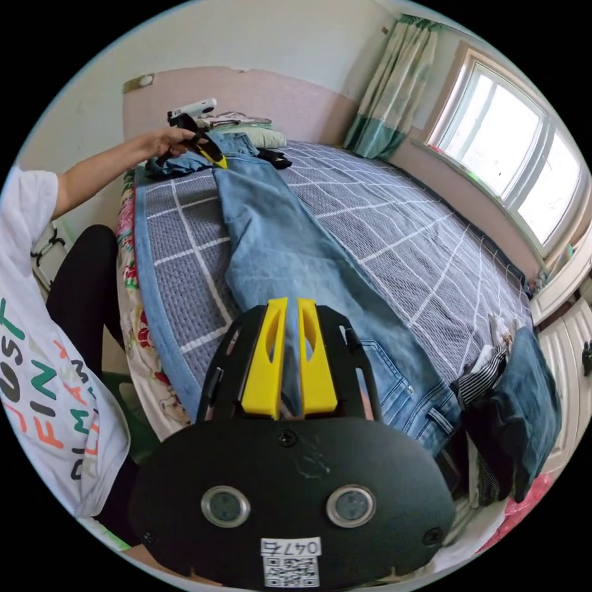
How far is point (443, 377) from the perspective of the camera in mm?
277

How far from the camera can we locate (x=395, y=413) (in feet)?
0.67

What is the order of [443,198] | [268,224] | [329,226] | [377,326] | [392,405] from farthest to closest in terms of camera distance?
[443,198], [329,226], [268,224], [377,326], [392,405]

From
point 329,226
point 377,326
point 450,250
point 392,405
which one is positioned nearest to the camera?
point 392,405

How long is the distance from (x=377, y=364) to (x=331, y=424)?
0.815 ft

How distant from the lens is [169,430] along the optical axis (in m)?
0.17

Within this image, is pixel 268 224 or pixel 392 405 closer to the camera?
pixel 392 405

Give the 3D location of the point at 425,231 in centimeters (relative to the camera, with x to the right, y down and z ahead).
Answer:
(60.7, -30.9, 66.7)

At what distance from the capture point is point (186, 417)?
181 mm

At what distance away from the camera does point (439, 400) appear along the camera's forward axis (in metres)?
0.21

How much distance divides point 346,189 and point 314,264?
1.755ft

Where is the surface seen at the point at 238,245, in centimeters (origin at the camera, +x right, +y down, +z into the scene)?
(-10.9, -9.6, 31.6)

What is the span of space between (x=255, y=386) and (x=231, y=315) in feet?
0.72

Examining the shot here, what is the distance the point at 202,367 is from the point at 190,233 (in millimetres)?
291

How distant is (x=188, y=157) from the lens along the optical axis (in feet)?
1.53

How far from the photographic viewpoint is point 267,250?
0.33 meters

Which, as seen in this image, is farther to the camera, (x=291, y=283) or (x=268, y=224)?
(x=268, y=224)

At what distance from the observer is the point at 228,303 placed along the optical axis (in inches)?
10.98

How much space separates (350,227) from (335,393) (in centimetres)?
52.2

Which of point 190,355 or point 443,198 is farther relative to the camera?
point 443,198

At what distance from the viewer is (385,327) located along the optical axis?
0.29 m

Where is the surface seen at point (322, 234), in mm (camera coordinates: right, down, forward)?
(60, -140, 390)

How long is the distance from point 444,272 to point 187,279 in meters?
0.77
